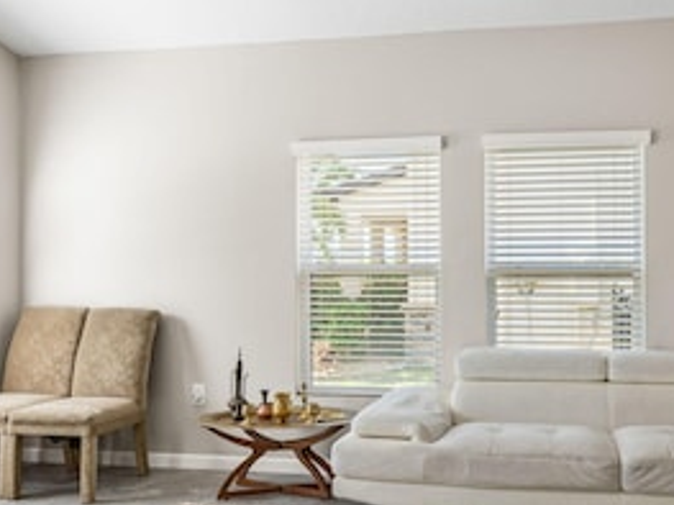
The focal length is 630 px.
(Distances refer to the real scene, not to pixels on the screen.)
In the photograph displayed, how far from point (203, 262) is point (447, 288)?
167 centimetres

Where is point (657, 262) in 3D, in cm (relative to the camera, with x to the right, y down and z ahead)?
(196, 6, 354)

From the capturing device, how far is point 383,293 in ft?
13.7

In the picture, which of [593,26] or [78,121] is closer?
[593,26]

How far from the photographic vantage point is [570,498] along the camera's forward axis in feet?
8.73

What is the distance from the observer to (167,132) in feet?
15.3

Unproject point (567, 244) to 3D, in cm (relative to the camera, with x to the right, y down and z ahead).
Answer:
(146, -5, 376)

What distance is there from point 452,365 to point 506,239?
2.87 feet

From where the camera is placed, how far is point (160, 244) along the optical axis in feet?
15.2

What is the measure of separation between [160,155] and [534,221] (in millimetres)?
2563

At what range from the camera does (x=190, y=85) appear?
4644 millimetres

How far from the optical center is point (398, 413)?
310 centimetres

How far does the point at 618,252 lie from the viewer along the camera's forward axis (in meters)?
3.65

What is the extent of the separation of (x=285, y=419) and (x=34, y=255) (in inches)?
93.4

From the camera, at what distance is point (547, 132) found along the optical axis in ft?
12.5

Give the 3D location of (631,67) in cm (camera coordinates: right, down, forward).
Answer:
(182, -113, 368)

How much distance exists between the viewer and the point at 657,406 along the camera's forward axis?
3.13 metres

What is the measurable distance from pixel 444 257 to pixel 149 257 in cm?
202

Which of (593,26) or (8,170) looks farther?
(8,170)

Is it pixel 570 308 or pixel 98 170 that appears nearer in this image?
pixel 570 308

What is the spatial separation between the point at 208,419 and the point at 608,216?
8.72 feet
